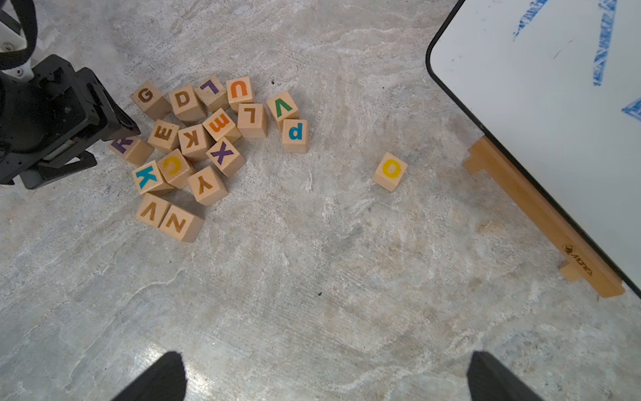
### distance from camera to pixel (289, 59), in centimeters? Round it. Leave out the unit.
41

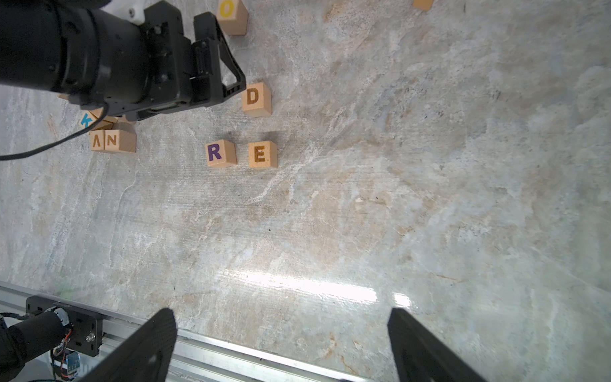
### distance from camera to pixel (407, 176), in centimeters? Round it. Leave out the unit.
27

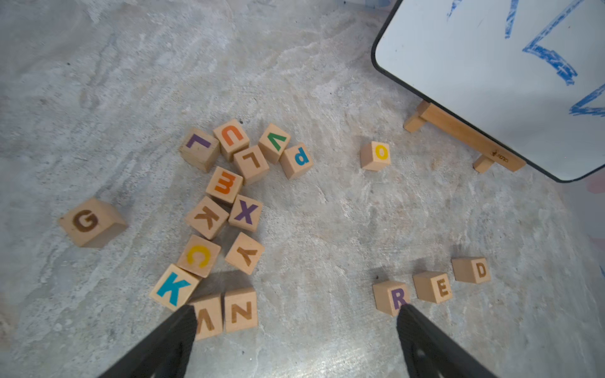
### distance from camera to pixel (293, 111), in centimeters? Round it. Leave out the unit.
30

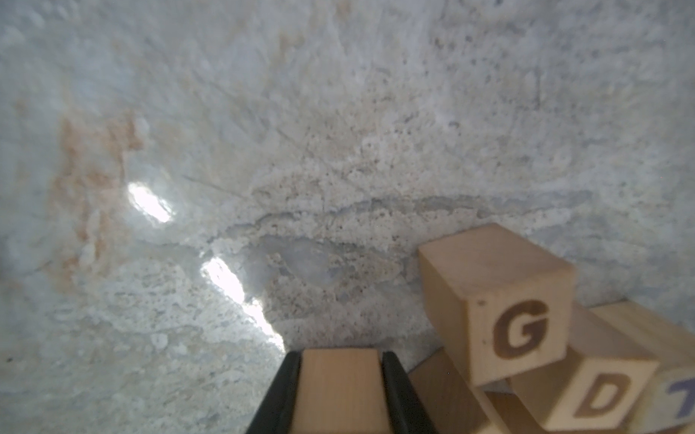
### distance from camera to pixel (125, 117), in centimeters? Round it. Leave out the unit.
6

